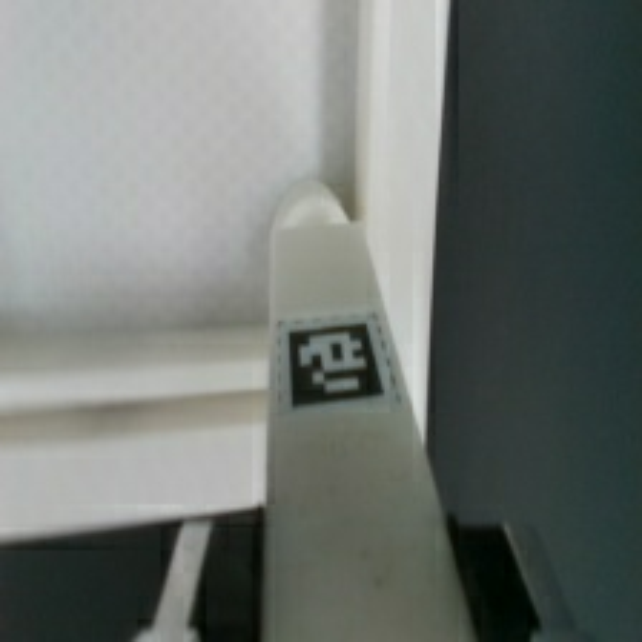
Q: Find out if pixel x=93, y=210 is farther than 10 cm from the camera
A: yes
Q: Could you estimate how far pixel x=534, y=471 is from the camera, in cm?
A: Pixel x=534, y=471 sits about 23.2 cm away.
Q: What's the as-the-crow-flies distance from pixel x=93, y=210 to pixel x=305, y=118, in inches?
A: I get 3.4 in.
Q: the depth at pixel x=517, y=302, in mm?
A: About 215 mm from the camera.
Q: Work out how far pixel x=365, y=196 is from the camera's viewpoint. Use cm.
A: 17.4 cm from the camera.
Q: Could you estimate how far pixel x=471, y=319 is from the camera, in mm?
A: The camera is 213 mm from pixel x=471, y=319.
